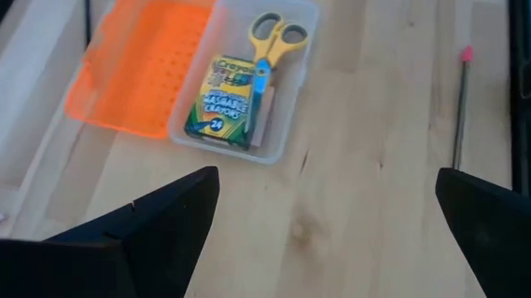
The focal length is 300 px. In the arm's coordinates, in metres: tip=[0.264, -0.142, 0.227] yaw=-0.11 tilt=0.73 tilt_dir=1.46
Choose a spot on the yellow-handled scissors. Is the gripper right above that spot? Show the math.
Yellow-handled scissors: at (273, 46)
Going straight down, the gripper lands at: (310, 231)
Error right in the picture ~ -0.042 m
Error up in the picture ~ 0.215 m
Picture right, in the arm's axes = (cos(yaw), sin(yaw)) = (cos(-0.11), sin(-0.11)) = (0.994, -0.110)
Picture up, in the arm's axes = (-sin(yaw), cos(yaw)) = (0.110, 0.994)
Move = error right * picture right + error up * picture up = -0.042 * (0.994, -0.110) + 0.215 * (0.110, 0.994) = (-0.018, 0.218) m
New position = tip + move = (0.264, -0.142) + (-0.018, 0.218) = (0.246, 0.076) m
Length of the move = sqrt((-0.018)**2 + 0.218**2) = 0.219 m
Lined up (within 0.02 m)? 0.219 >= 0.02, so no
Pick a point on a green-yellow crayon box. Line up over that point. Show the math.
Green-yellow crayon box: at (216, 121)
Going straight down, the gripper lands at: (310, 231)
Error right in the picture ~ -0.102 m
Error up in the picture ~ 0.112 m
Picture right, in the arm's axes = (cos(yaw), sin(yaw)) = (cos(-0.11), sin(-0.11)) = (0.994, -0.110)
Picture up, in the arm's axes = (-sin(yaw), cos(yaw)) = (0.110, 0.994)
Move = error right * picture right + error up * picture up = -0.102 * (0.994, -0.110) + 0.112 * (0.110, 0.994) = (-0.089, 0.123) m
New position = tip + move = (0.264, -0.142) + (-0.089, 0.123) = (0.175, -0.019) m
Length of the move = sqrt((-0.089)**2 + 0.123**2) = 0.152 m
Lined up before moving (within 0.02 m)? 0.152 >= 0.02, so no
